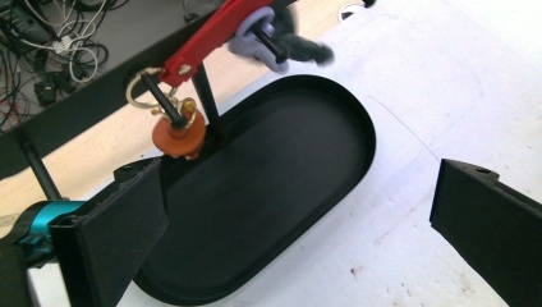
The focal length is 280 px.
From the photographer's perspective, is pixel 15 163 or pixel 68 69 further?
pixel 68 69

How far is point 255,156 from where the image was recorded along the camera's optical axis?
1.056ft

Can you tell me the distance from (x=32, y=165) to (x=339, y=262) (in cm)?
26.6

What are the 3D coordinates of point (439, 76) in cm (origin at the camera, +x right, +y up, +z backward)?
(22.3, 10.3, -36.6)

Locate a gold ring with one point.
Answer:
(137, 87)

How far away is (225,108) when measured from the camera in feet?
1.169

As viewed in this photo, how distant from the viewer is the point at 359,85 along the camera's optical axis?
358mm

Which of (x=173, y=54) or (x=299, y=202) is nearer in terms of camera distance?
(x=173, y=54)

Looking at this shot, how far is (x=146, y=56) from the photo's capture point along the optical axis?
14.2 centimetres

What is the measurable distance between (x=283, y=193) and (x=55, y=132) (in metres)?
0.216

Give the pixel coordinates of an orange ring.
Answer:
[178, 134]

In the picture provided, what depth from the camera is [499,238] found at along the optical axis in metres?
0.071

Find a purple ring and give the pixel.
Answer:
[256,44]

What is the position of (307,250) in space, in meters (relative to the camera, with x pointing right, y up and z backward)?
(0.038, -0.101, -0.292)

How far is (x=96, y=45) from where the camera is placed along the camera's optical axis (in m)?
1.141

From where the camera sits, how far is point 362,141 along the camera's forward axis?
1.081 feet

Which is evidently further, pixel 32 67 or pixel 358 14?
pixel 32 67

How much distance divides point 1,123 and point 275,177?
1213 millimetres

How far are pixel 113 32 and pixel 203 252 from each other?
1243 mm

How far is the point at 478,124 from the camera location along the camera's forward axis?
343 millimetres
